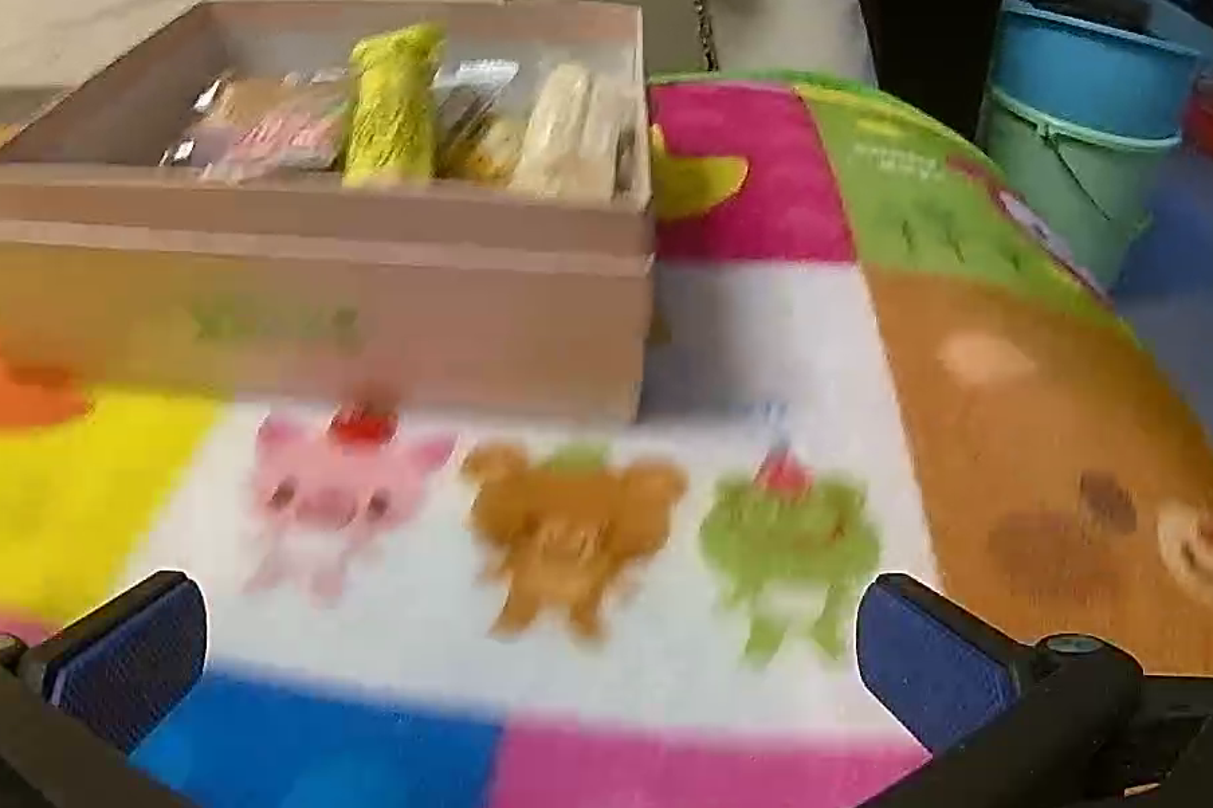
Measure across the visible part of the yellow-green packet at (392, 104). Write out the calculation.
Real size ≈ 2.9 cm
Edge pixels: (349, 102), (436, 107)
Size in the image = √((436 − 349)² + (107 − 102)²) = 87 px
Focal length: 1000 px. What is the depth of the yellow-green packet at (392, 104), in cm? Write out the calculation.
Distance from the camera = focal length × real size ÷ size in the image = 1000 × 2.9 ÷ 87 = 33.3 cm
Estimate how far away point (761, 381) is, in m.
0.292
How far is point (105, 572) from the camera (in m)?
0.223
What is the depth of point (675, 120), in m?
0.469
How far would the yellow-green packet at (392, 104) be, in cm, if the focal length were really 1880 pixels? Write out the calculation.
Distance from the camera = focal length × real size ÷ size in the image = 1880 × 2.9 ÷ 87 = 62.7 cm
